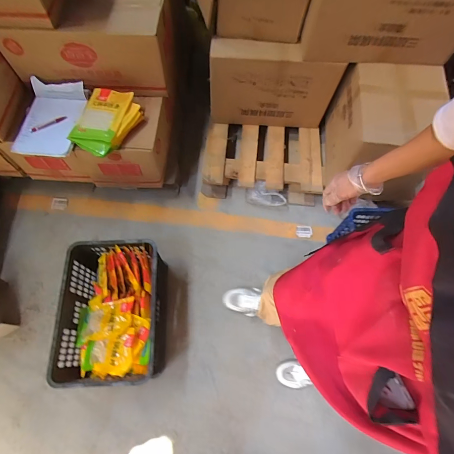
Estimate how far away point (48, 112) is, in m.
1.142
